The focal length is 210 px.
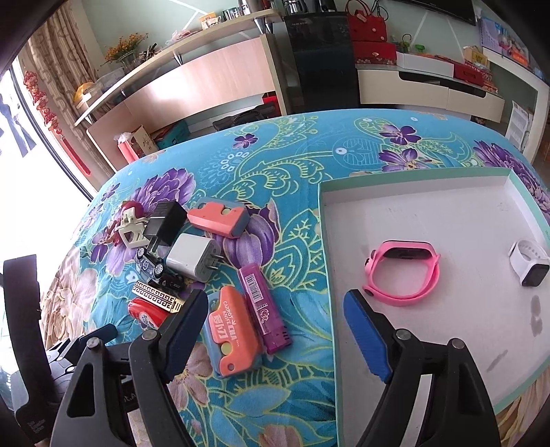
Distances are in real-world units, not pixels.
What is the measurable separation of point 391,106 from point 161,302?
1577mm

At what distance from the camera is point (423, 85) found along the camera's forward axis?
30.41 inches

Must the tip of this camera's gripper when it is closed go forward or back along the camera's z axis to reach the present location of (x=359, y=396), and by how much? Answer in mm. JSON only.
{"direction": "back", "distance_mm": 24}

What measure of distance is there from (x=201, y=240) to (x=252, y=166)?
5.24 inches

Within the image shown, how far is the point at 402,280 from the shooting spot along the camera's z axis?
14.4 centimetres

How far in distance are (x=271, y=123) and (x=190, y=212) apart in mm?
219

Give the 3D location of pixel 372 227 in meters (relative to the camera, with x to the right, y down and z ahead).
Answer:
(0.091, -0.009, 0.181)

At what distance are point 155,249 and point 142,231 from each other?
0.126 ft

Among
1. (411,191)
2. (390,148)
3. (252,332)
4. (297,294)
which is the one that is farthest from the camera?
(390,148)

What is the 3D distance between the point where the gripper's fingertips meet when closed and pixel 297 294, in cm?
4.2

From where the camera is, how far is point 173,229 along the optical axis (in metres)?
0.24

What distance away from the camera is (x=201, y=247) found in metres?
0.19

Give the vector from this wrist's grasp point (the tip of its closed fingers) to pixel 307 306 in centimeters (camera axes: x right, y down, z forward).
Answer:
(2.5, 1.9, 2.9)

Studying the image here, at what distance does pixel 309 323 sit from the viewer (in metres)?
0.15

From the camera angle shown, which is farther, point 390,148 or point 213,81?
point 213,81

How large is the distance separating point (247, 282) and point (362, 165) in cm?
19.1

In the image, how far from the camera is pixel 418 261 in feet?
0.48

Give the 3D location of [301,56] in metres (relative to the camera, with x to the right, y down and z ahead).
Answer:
(0.144, -0.940, 0.796)

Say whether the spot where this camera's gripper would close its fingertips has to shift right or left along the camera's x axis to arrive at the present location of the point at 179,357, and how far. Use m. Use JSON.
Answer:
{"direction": "left", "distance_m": 0.041}

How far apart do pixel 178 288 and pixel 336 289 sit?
0.477ft

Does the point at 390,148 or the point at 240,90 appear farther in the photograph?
the point at 240,90

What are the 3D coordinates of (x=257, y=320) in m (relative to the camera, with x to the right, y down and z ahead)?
(-0.013, 0.064, 0.152)

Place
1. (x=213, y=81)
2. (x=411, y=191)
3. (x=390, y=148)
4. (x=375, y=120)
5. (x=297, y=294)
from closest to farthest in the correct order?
(x=297, y=294) < (x=411, y=191) < (x=390, y=148) < (x=375, y=120) < (x=213, y=81)

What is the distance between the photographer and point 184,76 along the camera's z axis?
39.74 inches

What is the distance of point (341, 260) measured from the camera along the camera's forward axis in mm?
171

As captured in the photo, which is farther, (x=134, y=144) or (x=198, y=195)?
(x=134, y=144)

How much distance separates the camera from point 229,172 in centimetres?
28.3
